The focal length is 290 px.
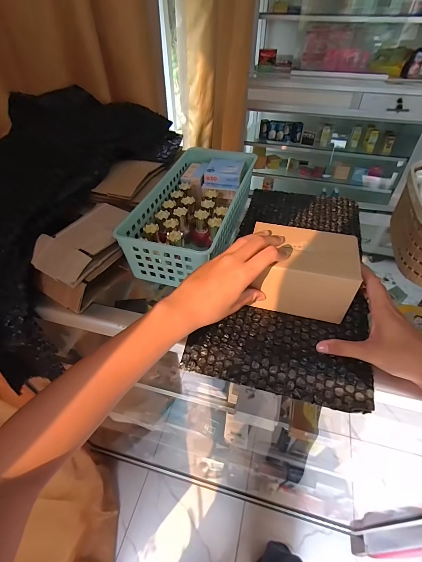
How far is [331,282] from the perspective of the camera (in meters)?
0.330

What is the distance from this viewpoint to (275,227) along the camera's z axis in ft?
1.248

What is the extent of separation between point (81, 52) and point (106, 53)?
4.8 centimetres

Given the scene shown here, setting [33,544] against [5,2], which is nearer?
[5,2]

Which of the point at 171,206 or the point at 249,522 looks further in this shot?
the point at 249,522

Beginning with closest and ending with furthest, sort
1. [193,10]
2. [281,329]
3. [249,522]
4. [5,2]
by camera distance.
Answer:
[281,329], [5,2], [193,10], [249,522]

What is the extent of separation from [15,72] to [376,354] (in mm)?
722

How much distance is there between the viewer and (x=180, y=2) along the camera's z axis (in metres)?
0.879

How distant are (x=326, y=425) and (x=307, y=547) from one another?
1.379ft

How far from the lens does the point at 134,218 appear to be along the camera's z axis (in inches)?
16.17

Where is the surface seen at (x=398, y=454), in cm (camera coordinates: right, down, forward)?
(70.2, 64.8, 108.0)

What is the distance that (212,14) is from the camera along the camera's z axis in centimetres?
87.7

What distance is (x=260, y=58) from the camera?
59.16 inches

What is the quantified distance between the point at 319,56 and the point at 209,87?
96.7 cm

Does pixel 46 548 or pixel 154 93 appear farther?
pixel 46 548

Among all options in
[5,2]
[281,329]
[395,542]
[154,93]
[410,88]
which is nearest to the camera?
[281,329]

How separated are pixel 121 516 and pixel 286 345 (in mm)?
1132

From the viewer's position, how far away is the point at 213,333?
0.366 meters

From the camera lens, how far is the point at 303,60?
1595 mm

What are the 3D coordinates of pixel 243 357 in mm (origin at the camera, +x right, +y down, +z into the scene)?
(39, 92, 346)

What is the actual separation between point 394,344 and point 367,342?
0.025 m

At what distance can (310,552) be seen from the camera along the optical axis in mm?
988

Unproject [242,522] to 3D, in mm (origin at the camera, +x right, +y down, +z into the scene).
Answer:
(112, 868, 1036)
